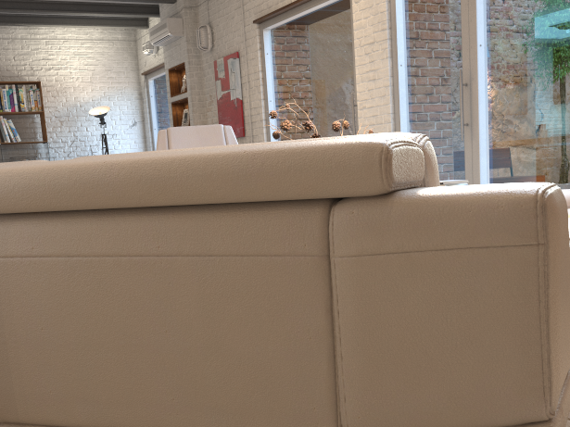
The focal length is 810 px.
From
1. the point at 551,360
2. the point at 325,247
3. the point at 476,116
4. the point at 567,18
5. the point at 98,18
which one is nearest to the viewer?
the point at 551,360

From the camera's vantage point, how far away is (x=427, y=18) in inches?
257

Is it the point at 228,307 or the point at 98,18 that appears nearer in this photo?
the point at 228,307

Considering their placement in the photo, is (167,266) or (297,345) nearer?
(297,345)

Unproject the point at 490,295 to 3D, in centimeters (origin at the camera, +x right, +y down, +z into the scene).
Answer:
(32, 13, 126)

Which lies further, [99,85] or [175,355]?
[99,85]

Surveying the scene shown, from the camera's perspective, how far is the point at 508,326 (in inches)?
49.2

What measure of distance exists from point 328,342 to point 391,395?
0.14 metres

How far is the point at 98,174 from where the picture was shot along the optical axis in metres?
1.55

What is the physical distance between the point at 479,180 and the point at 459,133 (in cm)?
47

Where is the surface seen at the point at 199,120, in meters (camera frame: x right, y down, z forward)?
(-1.09, -1.17, 10.73)

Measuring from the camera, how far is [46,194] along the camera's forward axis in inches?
62.9

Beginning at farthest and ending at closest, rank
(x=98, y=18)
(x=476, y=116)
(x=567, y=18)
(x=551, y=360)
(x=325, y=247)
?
(x=98, y=18) → (x=476, y=116) → (x=567, y=18) → (x=325, y=247) → (x=551, y=360)

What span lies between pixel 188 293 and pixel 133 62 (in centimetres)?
1215

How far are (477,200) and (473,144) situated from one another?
4.89m

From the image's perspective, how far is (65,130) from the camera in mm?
12723

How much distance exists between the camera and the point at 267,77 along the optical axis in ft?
29.9

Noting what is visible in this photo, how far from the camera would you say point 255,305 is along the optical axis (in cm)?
144

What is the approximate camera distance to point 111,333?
1575 millimetres

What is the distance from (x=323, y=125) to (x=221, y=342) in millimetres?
6804

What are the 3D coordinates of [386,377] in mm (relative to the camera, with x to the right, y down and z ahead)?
(172, 277, 1338)

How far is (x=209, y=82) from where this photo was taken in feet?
34.6

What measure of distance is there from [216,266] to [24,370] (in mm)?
519
